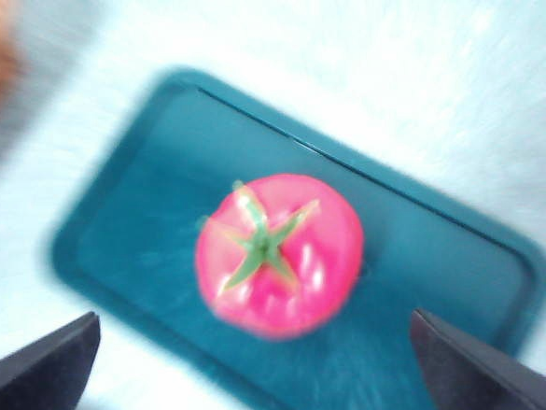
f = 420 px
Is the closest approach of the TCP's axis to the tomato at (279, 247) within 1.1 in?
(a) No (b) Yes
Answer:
b
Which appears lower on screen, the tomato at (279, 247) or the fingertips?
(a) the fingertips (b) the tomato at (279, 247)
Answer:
a
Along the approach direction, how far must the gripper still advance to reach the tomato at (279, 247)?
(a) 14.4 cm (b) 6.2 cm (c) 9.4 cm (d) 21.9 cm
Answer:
b
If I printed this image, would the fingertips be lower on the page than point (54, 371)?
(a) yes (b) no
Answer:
b
